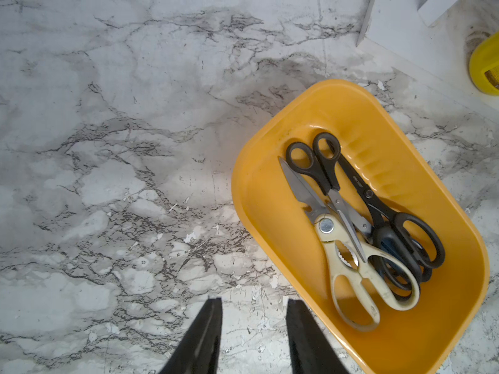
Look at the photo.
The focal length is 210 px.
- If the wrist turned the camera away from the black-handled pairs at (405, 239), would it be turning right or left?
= left
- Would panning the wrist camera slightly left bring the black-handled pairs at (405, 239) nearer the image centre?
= no
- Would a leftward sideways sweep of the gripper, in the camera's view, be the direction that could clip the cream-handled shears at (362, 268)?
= no
